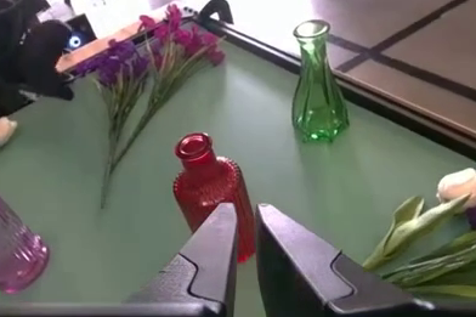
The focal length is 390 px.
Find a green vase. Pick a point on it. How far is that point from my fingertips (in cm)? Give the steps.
Where the fingertips would meet: pixel (254, 224), depth ≈ 10.9 cm
Green vase: pixel (321, 119), depth ≈ 44.5 cm
Forward = object depth - fingertip depth = 44.5 - 10.9 = 33.6 cm
Right of the fingertips ≈ 10.9 cm
Down from the fingertips ≈ -6.1 cm
Total distance = √(forward² + right² + down²) = √(33.6² + 10.9² + (-6.1)²) = 35.8 cm
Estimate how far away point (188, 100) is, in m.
0.59
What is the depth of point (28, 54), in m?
0.41
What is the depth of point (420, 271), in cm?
29.4
